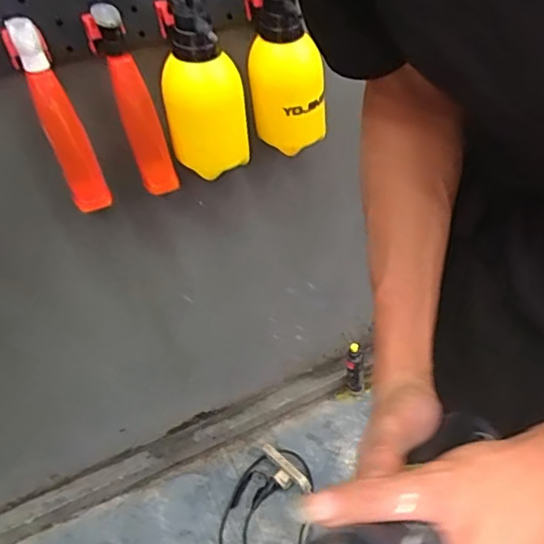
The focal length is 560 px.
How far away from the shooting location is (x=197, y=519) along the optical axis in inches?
49.31

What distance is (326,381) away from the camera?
1471mm

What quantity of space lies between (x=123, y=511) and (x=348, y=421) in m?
0.548

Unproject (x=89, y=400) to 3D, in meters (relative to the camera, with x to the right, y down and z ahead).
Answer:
(-0.395, 0.293, 1.329)

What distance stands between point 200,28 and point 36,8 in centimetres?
23.7

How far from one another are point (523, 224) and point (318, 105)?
2.278ft

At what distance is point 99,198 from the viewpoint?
1.011 m

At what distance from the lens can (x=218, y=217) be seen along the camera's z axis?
46.24 inches

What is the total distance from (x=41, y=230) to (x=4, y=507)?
2.081 ft

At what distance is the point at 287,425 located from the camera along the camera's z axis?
142.8 cm

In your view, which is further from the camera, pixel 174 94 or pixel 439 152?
pixel 174 94

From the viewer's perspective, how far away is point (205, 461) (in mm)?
1374

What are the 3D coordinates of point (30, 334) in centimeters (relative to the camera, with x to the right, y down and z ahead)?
(-46.1, 13.0, 119.8)

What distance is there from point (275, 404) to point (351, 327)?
0.919 ft

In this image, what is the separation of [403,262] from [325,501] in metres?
0.206

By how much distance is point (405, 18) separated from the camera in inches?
10.46

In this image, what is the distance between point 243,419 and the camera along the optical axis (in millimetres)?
1425

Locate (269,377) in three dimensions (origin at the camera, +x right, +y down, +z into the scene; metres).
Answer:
(0.000, 0.277, 1.456)

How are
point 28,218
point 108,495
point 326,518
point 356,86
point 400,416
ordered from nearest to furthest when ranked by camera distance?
point 326,518
point 400,416
point 28,218
point 356,86
point 108,495

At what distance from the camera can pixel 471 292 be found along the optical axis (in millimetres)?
478

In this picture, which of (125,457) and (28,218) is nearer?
(28,218)

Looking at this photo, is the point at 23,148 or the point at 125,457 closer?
the point at 23,148

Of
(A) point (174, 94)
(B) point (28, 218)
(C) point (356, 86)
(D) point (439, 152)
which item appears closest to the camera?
(D) point (439, 152)
